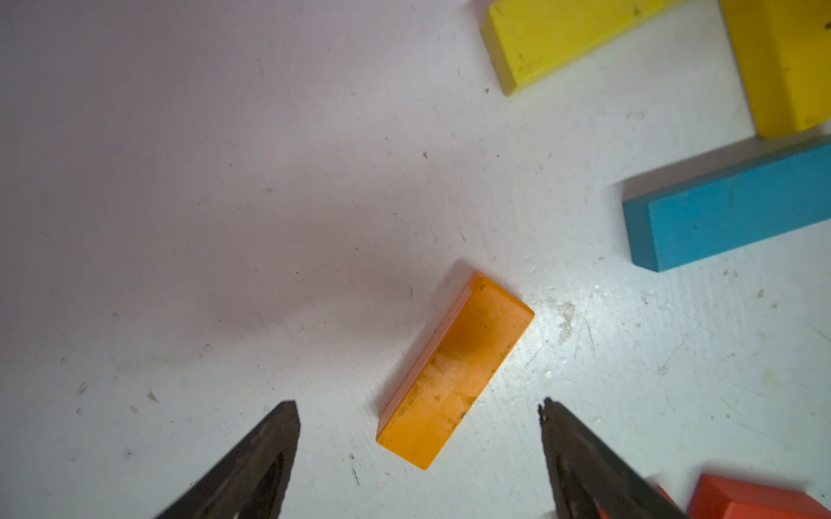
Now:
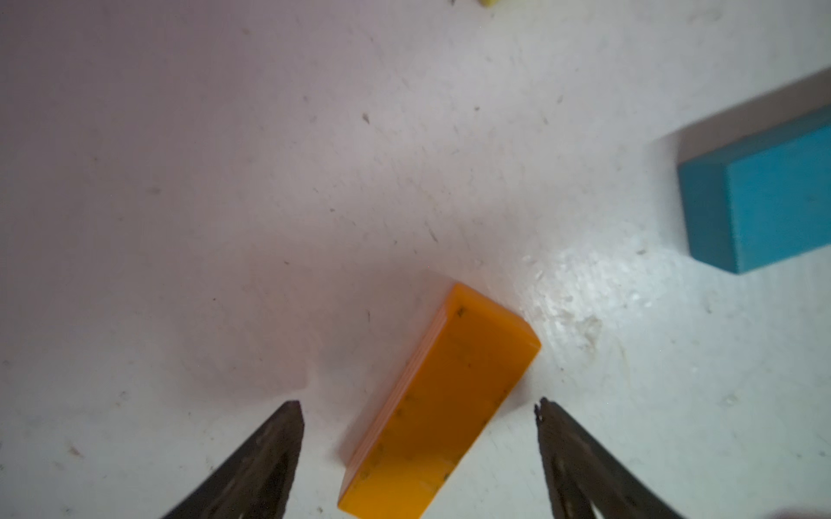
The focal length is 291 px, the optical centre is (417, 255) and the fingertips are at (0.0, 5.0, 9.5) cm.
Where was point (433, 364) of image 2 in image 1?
[459, 325]
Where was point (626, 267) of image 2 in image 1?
[591, 268]
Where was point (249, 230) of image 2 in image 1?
[333, 223]
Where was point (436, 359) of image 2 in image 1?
[462, 321]
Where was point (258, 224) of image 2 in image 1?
[340, 220]
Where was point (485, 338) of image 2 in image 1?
[496, 307]
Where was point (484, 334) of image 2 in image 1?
[496, 304]
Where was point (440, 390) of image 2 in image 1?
[463, 345]
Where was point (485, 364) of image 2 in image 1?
[495, 326]
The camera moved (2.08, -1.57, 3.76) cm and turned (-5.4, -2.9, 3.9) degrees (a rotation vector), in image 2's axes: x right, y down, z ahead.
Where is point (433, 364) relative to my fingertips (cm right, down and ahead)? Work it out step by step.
In image 1: (459, 325)
Lens distortion: small
With the camera's turn undone = (459, 325) rotated by (5.4, 2.9, -3.9) degrees = (477, 294)
Shift in y = 294 − 364 = -70 px
Pixels from centre = 294 − 255 = 39 px
Depth = (focal length × move down − pixels from centre × move ahead) / shift = (291 × (-1.57) − 39 × 3.76) / (-70) = (-456.87 − 146.64) / (-70) = -603.51 / (-70) = 8.6 cm
Right of the camera ≈ 0.5 cm
Down from the camera ≈ 3.0 cm
From the fingertips = (right, down, depth) − fingertips = (0.5, 3.0, 8.6) − (0.0, 5.0, 9.5) = (0.5, -2.0, -0.9) cm
If I closed now, would that point be between the fingertips? no
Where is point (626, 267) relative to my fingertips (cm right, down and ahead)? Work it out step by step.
In image 1: (591, 268)
Lens distortion: small
With the camera's turn undone = (591, 268) rotated by (5.4, 2.9, -3.9) degrees = (612, 228)
Shift in y = 228 − 267 = -39 px
Pixels from centre = 228 − 255 = -27 px
Depth = (focal length × move down − pixels from centre × move ahead) / shift = (291 × (-1.57) − (-27) × 3.76) / (-39) = (-456.87 − (-101.52)) / (-39) = -355.35 / (-39) = 9.1 cm
Right of the camera = (x − centre x) × depth / focal length = (626 − 417) × 9.1 / 291 = 6.5 cm
Down from the camera = (y − centre y) × depth / focal length = (267 − 255) × 9.1 / 291 = 0.4 cm
From the fingertips = (right, down, depth) − fingertips = (6.5, 0.4, 9.1) − (0.0, 5.0, 9.5) = (6.5, -4.6, -0.4) cm
If I closed now, would that point be between the fingertips? no
